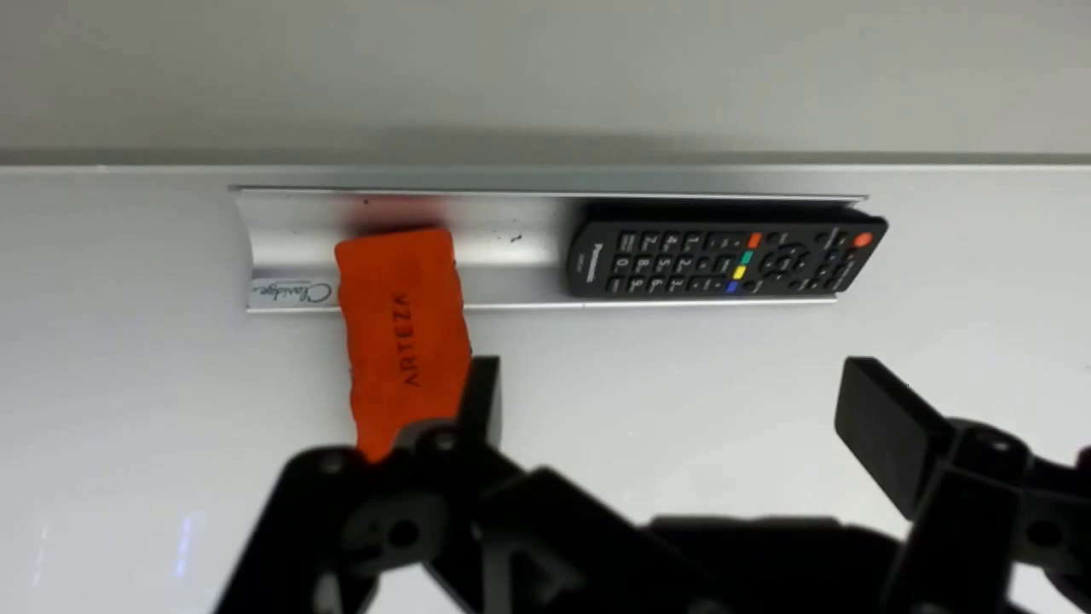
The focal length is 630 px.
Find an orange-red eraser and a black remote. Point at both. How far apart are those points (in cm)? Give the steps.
Orange-red eraser: pixel (405, 324), depth ≈ 26.0 cm
Black remote: pixel (724, 256), depth ≈ 31.4 cm
Gap across the image ≈ 15.1 cm
Depth gap = 31.4 − 26.0 = 5.4 cm
Distance = √(gap across the image² + depth gap²) = √(15.1² + 5.4²) = 16.0 cm
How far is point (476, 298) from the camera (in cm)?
31.6
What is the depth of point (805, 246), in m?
0.317
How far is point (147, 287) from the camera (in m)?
0.304
